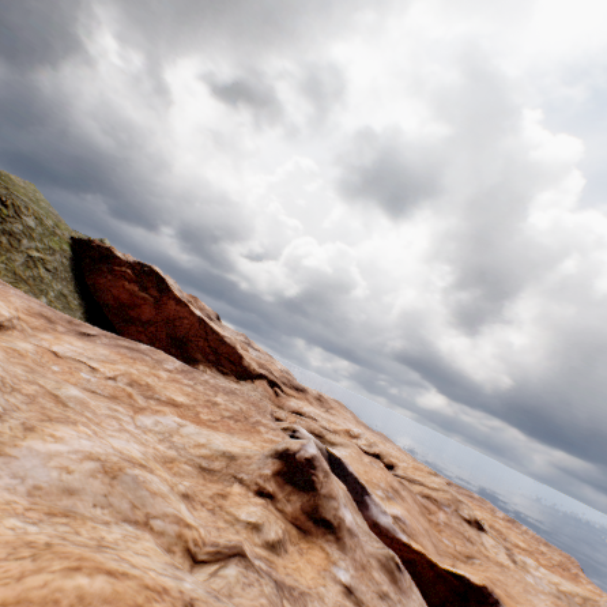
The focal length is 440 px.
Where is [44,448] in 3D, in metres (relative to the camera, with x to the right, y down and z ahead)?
(-7.14, 4.03, 11.32)

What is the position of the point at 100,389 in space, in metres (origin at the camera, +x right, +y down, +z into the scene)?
(-10.78, 4.66, 22.15)

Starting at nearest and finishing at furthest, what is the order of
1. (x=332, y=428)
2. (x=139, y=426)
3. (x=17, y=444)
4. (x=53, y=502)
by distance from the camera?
(x=53, y=502) < (x=17, y=444) < (x=139, y=426) < (x=332, y=428)

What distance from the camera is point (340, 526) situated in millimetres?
17649

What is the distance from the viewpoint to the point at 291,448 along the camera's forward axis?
65.7ft

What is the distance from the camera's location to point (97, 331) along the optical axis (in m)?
31.4

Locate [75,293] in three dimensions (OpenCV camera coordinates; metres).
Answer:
(-22.43, -0.79, 41.87)

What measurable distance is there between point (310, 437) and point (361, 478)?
4.09m

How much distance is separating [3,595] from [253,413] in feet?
76.0

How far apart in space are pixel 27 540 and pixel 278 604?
671cm

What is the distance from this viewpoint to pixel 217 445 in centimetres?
2059

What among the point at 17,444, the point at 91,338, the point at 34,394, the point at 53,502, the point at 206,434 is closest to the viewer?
the point at 53,502

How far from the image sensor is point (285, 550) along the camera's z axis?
49.4 feet

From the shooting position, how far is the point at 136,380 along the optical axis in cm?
2573

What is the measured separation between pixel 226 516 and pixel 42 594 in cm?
957

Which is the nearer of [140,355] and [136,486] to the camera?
[136,486]

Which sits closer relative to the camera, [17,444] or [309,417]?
[17,444]

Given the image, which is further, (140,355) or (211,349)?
(211,349)

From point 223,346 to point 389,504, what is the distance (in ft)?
89.0

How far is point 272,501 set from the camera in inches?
682

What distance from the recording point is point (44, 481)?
10149 mm

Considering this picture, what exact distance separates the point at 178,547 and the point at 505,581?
27111mm

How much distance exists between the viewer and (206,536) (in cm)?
1223
